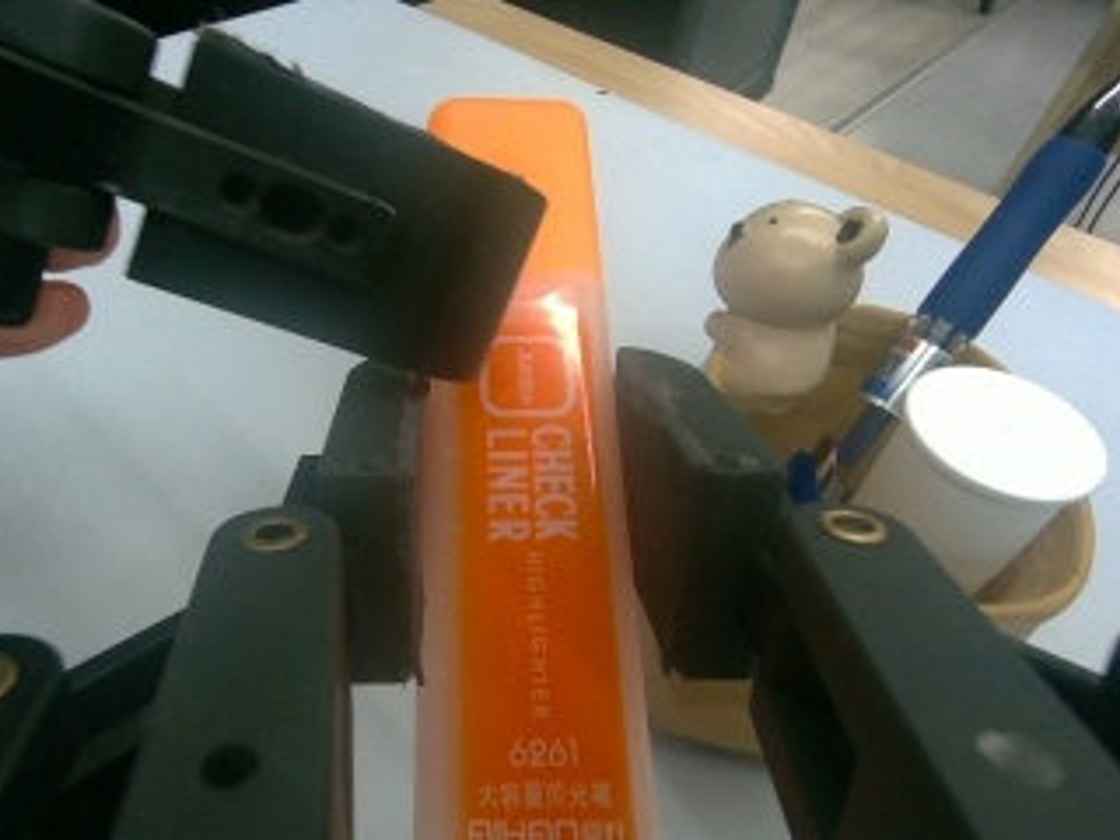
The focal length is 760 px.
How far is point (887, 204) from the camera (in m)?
0.384
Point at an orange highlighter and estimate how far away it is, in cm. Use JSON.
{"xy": [533, 754], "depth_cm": 7.2}
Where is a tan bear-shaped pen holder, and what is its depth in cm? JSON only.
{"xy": [698, 708], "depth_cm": 15.4}
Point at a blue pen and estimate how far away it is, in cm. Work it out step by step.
Location: (1062, 173)
Endpoints: (949, 269), (996, 305)
Size in pixels = sqrt((996 - 949)**2 + (305 - 269)**2) = 59 px
True size ~ 1.1 cm
Depth = focal length * true size / size in pixels = 760 * 1.1 / 59 = 14.2 cm
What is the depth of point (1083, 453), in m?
0.106
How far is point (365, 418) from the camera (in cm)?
8.1
